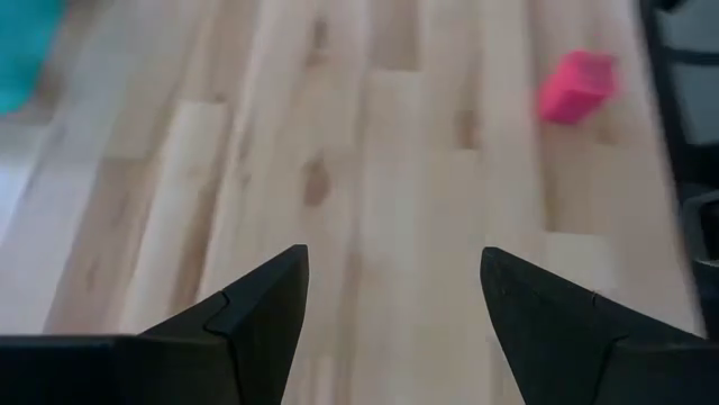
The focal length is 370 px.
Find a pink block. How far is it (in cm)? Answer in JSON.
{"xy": [575, 83], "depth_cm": 23.6}
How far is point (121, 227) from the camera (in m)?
0.24
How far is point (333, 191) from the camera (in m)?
0.25
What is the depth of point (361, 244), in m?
0.24
